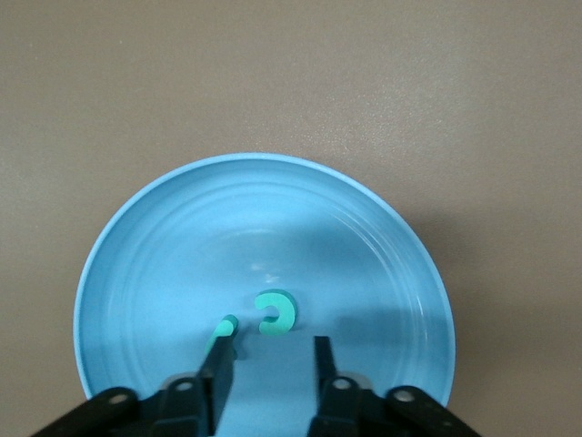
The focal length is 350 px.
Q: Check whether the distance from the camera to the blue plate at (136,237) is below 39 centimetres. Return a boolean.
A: true
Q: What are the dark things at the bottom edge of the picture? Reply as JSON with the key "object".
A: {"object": "gripper jaws"}
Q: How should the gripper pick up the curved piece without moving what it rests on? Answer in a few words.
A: Pinch it gently from its sides
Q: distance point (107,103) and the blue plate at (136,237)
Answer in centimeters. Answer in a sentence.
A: I get 7.8 centimetres.
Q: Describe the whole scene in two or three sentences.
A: A round, light blue plate sits on a plain brownish surface, with a curved teal-green piece and another teal-green piece on it. The second piece is partly hidden by the left one of two black gripper fingers, which reach in from the bottom of the view.
